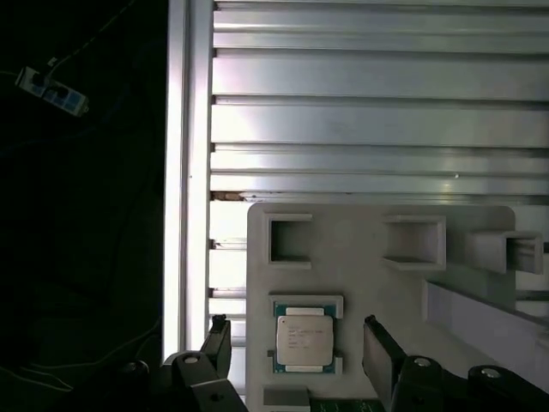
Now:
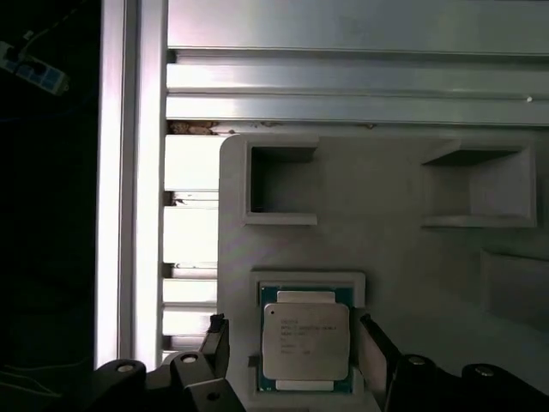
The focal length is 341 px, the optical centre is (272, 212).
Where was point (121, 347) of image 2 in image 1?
[180, 344]
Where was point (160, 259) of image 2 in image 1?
[207, 285]
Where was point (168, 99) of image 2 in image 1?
[211, 176]
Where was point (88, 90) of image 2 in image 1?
[106, 111]
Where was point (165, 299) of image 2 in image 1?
[210, 312]
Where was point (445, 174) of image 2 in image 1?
[397, 228]
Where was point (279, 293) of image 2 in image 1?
[287, 309]
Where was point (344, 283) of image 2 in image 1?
[329, 302]
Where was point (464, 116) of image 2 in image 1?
[412, 187]
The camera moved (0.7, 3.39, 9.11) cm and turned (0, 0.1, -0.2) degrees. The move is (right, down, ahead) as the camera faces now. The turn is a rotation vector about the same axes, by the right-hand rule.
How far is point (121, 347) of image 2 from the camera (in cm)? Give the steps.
Same point in image 1: (180, 344)
Lens distortion: small
Without the rotation = (180, 344) rotated by (0, -0.1, 0.2) degrees = (179, 344)
Parallax in x = 179 - 121 = 58 px
Pixels from centre = 179 - 272 = -93 px
Depth = (focal length · move right - pixels from centre · move ahead) / parallax = (341 · 0.7 - (-93) · 9.11) / 58 = (238.7 - (-847.23)) / 58 = 1085.93 / 58 = 18.7 cm
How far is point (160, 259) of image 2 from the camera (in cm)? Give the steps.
Same point in image 1: (207, 285)
Lens distortion: small
Without the rotation = (207, 285) rotated by (0, -0.1, 0.2) degrees = (206, 285)
Parallax in x = 206 - 160 = 46 px
Pixels from centre = 206 - 272 = -66 px
Depth = (focal length · move right - pixels from centre · move ahead) / parallax = (341 · 0.7 - (-66) · 9.11) / 46 = (238.7 - (-601.26)) / 46 = 839.96 / 46 = 18.3 cm
